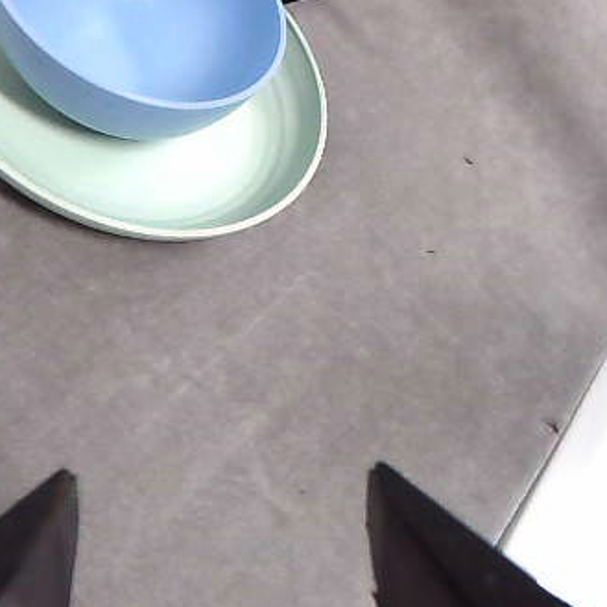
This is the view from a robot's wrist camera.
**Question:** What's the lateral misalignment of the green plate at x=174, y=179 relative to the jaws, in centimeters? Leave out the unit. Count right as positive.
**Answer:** -2.5

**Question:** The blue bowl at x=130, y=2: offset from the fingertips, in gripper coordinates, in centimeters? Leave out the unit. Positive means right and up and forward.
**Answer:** [-4.9, 5.9, 34.1]

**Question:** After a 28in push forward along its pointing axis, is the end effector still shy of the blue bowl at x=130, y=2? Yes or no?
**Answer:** No

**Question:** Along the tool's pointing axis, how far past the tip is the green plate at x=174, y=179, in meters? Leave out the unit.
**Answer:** 0.276

